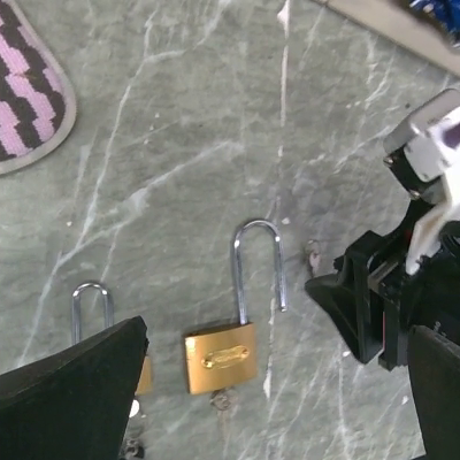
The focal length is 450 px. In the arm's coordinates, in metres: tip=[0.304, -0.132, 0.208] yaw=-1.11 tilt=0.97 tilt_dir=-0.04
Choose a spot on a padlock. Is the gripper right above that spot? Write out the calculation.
Padlock: pixel (220, 353)
Going straight down, the gripper lands at: (124, 286)
Gap right in the picture ≈ 0.065 m
Gap up in the picture ≈ -0.052 m
Picture right, in the arm's axes = (cos(yaw), sin(yaw)) = (cos(-1.11), sin(-1.11)) = (0.445, -0.896)
Picture up, in the arm's axes = (-sin(yaw), cos(yaw)) = (0.896, 0.445)
Move = gap right * picture right + gap up * picture up = 0.065 * (0.445, -0.896) + (-0.052) * (0.896, 0.445) = (-0.018, -0.081) m
Target = tip + move = (0.304, -0.132) + (-0.018, -0.081) = (0.286, -0.213) m
Distance to move = sqrt((-0.018)^2 + (-0.081)^2) = 0.083 m
Lined up (within 0.02 m)? 0.083 >= 0.02, so no
